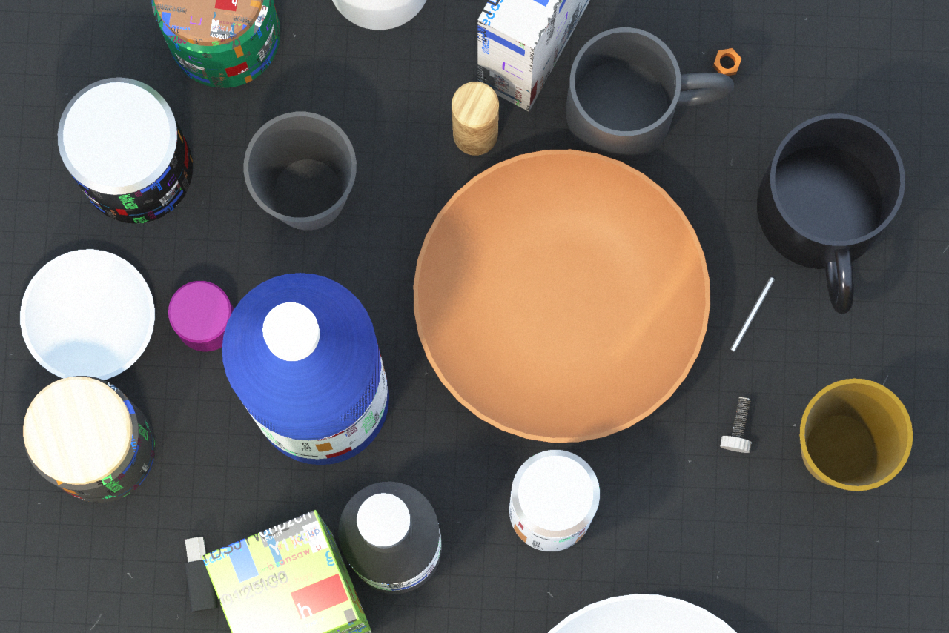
Say how far the mug at <632, 93> is from the can at <125, 150>. Round it.

about 0.3 m

Please tell me the depth of the point at <677, 350> as seen from the camera. Round it.

about 1.9 m

how far is the point at <828, 297> from the point at <402, 256> in real life
Round it.

about 0.3 m

Need depth of the can at <125, 150> from the camera. Round it.

about 1.8 m

The mug at <632, 93> — depth? Round it.

about 1.9 m

